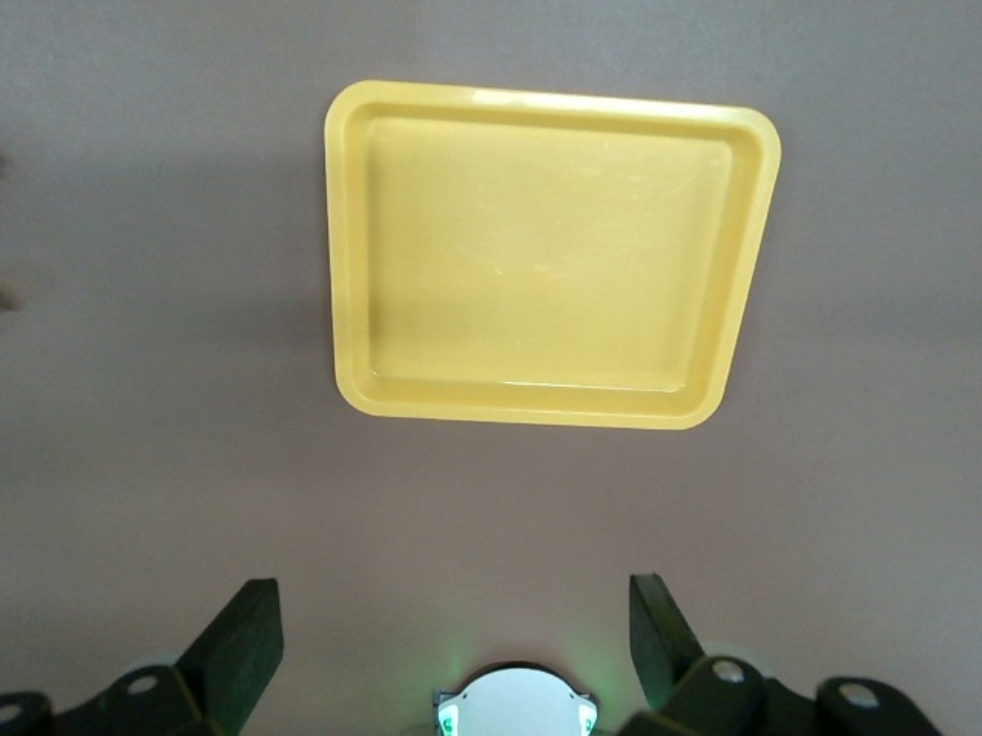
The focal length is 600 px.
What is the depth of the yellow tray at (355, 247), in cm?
47.5
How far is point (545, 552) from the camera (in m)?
0.613
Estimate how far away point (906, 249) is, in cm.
48.7
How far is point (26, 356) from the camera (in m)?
0.518
